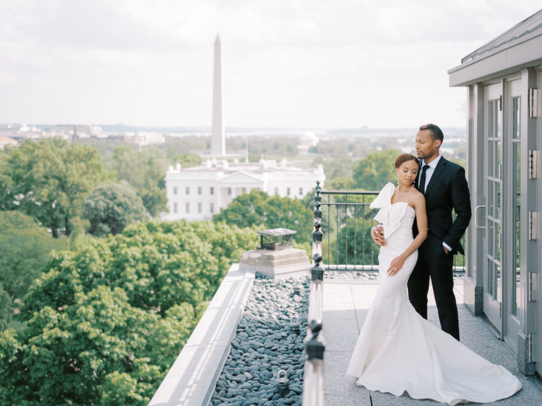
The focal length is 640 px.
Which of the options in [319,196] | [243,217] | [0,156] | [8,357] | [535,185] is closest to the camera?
[535,185]

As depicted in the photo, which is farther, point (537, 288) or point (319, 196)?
point (319, 196)

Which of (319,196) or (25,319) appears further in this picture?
(25,319)

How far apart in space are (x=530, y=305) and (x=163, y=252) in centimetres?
2317

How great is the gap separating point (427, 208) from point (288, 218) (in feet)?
177

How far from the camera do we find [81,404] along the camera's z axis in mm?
23443

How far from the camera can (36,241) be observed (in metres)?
51.7

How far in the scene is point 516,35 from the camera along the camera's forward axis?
15.7ft

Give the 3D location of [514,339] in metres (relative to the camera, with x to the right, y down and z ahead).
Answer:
(1.96, 1.10, 5.14)

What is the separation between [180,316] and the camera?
24.4 m

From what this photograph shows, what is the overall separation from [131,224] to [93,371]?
11.3 m

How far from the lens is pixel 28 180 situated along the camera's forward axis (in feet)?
216

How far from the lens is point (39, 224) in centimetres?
6467

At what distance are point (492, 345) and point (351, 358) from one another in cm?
161

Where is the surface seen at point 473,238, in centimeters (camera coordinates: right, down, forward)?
(207, 37, 654)

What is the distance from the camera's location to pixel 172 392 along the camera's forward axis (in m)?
5.66

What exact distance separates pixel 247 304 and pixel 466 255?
3.29m

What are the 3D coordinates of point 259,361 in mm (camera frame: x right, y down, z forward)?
(-123, 1639, 6619)

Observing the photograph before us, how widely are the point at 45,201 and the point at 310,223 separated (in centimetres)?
2791

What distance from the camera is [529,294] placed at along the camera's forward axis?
4541 millimetres

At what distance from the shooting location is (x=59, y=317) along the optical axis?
2301cm

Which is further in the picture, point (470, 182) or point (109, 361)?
point (109, 361)

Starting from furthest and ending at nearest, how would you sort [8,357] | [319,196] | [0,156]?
[0,156]
[8,357]
[319,196]
